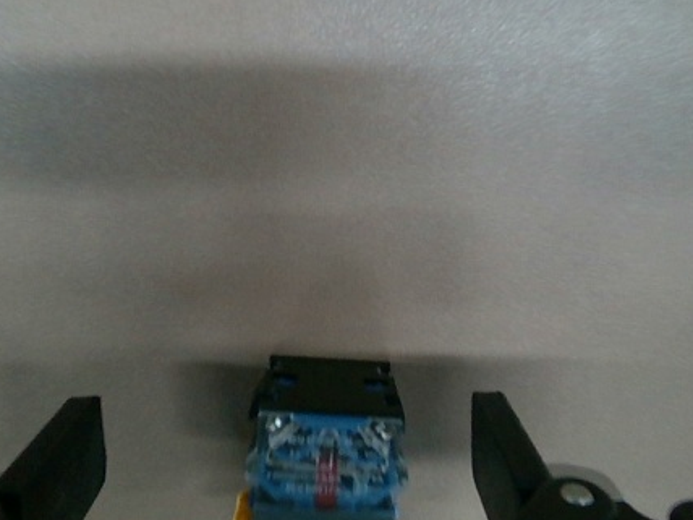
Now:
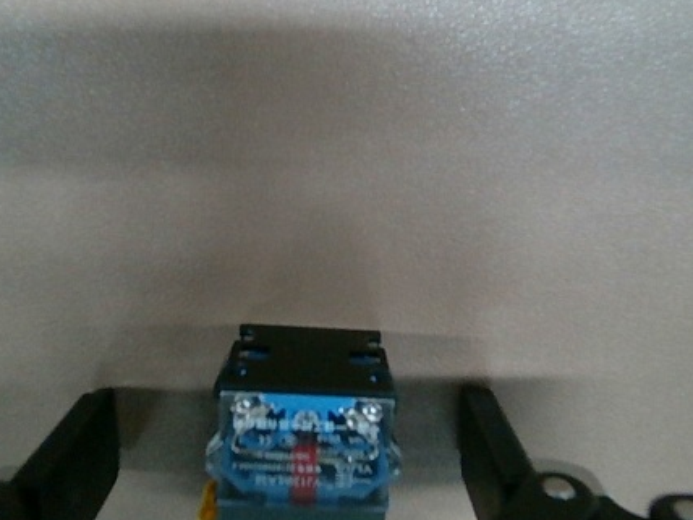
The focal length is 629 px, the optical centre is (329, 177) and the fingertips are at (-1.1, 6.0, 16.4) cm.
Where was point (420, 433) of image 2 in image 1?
[420, 407]
